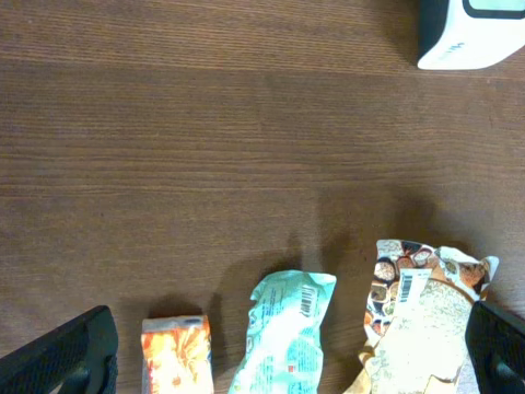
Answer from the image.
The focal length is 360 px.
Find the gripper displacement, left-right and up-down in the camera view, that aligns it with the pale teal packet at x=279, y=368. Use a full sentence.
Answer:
Pointing the fingers straight at the pale teal packet at x=279, y=368 calls for a shift of 0.5 in to the left and 7.0 in down.
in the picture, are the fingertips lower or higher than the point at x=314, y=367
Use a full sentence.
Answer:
The fingertips are higher in the picture.
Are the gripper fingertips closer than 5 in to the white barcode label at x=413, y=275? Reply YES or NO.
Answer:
NO
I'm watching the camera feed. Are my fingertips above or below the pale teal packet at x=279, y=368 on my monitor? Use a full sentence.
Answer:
In the 2D image, the fingertips are above the pale teal packet at x=279, y=368.
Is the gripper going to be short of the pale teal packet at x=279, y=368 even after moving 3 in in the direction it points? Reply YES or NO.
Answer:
YES
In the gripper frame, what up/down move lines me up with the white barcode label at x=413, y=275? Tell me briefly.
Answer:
Move 4.8 in down.
